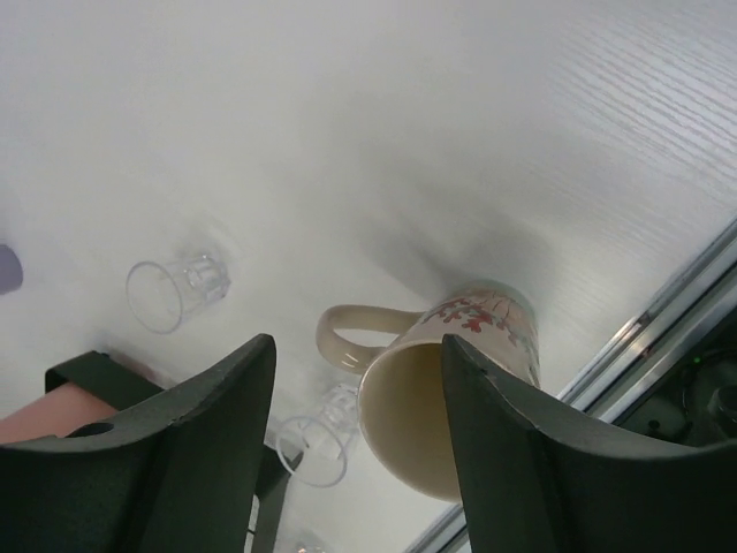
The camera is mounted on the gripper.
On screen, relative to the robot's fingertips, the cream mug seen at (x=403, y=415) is lower.
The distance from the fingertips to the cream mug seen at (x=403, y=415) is 12.3 centimeters.
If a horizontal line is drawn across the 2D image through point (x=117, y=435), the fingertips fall above it.
